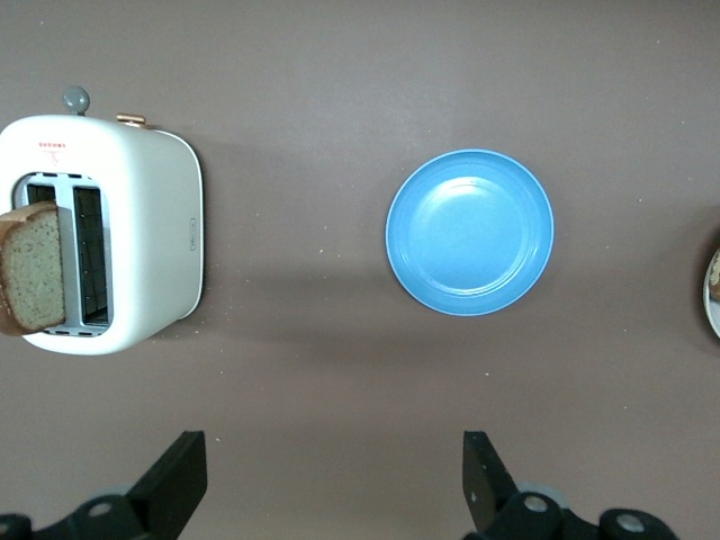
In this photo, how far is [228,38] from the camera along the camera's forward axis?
1.663ft

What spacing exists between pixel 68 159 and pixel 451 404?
51.1 cm

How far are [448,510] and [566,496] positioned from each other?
0.546 feet

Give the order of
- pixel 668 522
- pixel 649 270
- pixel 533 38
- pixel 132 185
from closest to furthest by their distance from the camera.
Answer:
pixel 132 185 < pixel 533 38 < pixel 649 270 < pixel 668 522

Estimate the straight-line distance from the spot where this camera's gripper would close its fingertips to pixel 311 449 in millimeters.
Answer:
480

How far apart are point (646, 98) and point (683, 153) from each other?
0.265ft

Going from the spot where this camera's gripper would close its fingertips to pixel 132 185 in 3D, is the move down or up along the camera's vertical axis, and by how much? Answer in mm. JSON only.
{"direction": "up", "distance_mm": 143}

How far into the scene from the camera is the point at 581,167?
523mm

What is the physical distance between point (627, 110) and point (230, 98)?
47.1cm

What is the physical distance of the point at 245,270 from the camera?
0.56m

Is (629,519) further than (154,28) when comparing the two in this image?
No

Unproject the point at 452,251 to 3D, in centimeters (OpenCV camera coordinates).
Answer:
(11.0, -2.9, 53.8)

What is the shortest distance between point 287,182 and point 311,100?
10.1cm

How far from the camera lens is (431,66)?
19.95 inches

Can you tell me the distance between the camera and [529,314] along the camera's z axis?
55.9 centimetres

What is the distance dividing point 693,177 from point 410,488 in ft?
1.78

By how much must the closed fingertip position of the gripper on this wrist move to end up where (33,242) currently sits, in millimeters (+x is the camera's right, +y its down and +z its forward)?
(-267, -90, 198)

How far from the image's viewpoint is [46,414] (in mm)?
608

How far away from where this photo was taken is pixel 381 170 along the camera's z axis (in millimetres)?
531

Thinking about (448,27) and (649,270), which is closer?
(448,27)

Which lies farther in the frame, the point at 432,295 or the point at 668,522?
the point at 668,522

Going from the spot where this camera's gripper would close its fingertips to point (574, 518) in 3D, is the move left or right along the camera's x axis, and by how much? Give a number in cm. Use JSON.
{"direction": "right", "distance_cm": 6.2}

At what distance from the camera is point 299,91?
1.693 ft

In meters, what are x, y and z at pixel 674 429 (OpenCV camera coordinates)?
(0.420, 0.208, 0.583)

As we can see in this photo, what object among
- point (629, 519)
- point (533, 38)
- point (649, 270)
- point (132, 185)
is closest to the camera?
point (629, 519)

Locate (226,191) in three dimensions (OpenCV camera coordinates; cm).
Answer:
(-17.0, -10.3, 54.1)

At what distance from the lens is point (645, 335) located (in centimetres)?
56.0
